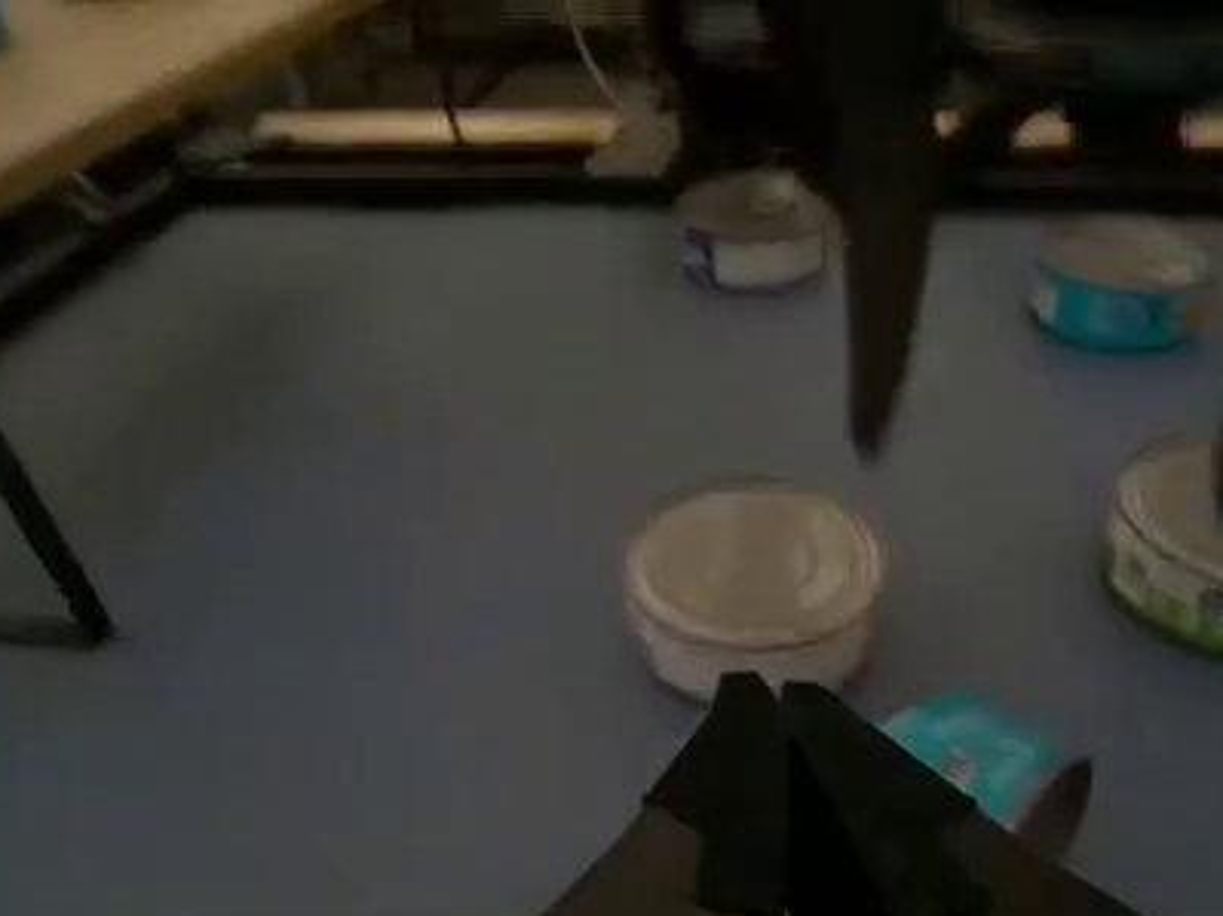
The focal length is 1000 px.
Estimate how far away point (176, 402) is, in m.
0.471
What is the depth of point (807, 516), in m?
0.331
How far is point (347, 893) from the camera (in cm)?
27.0
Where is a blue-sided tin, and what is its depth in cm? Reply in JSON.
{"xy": [1120, 271], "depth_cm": 46.2}
